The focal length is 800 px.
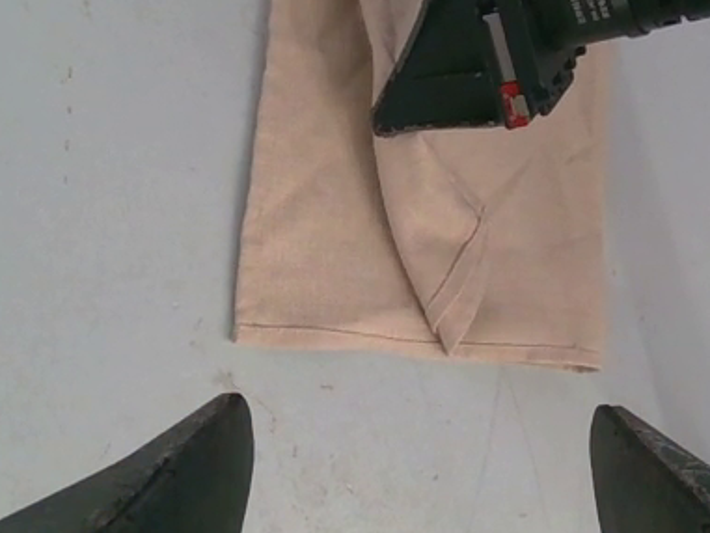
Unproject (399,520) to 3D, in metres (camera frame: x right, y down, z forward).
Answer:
(0.025, 0.141, 0.435)

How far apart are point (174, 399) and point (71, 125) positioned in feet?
0.422

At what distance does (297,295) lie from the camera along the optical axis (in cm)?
41.1

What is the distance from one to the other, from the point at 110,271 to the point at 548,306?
0.906ft

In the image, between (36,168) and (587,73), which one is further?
(587,73)

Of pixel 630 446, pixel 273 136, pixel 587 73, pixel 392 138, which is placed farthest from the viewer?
pixel 587 73

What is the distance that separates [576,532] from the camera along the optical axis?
51.1cm

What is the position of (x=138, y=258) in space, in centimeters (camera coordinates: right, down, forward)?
(-9.7, -0.3, 37.2)

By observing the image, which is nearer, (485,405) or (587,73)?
(485,405)

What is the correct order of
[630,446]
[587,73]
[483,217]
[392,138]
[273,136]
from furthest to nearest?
[587,73]
[483,217]
[392,138]
[273,136]
[630,446]

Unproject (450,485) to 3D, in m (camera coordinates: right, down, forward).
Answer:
(0.056, 0.128, 0.457)

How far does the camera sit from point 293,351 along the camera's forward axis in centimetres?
41.0

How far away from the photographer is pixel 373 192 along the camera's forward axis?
1.460 ft

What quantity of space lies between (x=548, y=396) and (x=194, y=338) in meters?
0.242

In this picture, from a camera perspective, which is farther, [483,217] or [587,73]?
[587,73]

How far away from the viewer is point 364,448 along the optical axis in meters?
0.427

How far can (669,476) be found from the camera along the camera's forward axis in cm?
9.9

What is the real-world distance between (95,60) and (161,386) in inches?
5.82

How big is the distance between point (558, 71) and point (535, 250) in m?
0.178

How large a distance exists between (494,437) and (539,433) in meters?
0.040

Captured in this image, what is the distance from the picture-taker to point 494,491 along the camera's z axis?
1.562 feet

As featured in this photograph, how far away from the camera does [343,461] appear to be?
1.377 feet

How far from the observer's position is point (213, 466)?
5.04 inches
